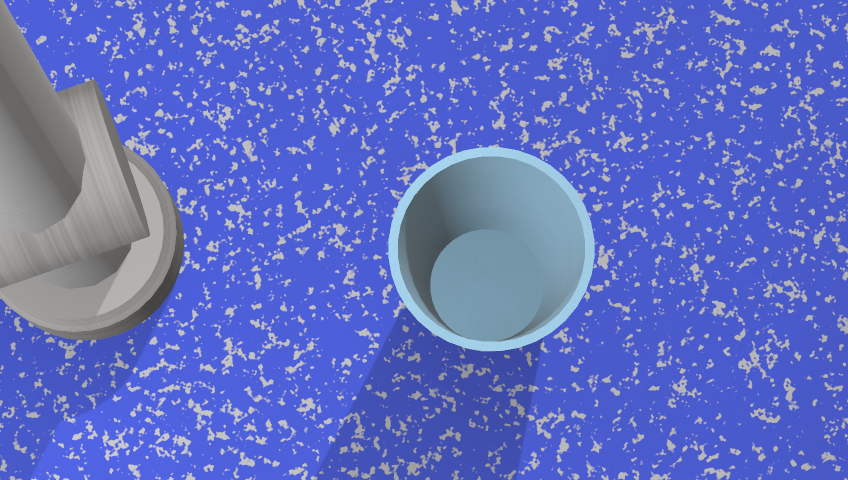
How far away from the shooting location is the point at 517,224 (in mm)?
914

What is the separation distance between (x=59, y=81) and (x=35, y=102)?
22.7cm

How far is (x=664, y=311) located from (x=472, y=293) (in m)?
0.068

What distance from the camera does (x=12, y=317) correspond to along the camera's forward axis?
36.67 inches

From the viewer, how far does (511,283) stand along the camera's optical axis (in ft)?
3.043

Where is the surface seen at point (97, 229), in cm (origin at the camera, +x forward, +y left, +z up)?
(79.6, 9.9, 0.3)

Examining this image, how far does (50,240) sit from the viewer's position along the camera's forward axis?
794 mm

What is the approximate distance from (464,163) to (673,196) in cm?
11.8

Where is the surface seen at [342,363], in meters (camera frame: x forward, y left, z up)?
(0.928, 0.029, -0.044)

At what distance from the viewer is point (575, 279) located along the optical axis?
84.8 cm

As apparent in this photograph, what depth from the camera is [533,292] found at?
0.927 metres

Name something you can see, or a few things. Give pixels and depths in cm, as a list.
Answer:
- cup [491,249]: 92.9 cm

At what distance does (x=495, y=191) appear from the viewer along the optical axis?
88.2 cm

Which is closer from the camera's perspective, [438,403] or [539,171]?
[539,171]

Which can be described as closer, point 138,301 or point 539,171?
point 539,171

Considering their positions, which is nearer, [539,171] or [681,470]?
[539,171]

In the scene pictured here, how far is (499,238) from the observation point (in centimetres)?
93.0

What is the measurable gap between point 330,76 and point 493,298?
0.327ft
